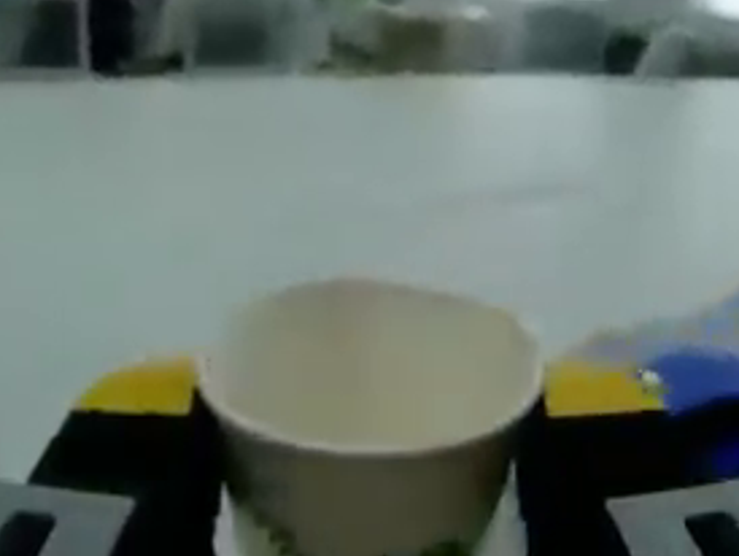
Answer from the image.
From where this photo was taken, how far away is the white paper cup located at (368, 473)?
86 millimetres.
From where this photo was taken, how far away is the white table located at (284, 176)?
490 millimetres.
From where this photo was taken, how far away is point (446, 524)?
95 millimetres.
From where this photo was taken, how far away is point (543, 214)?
439 millimetres.
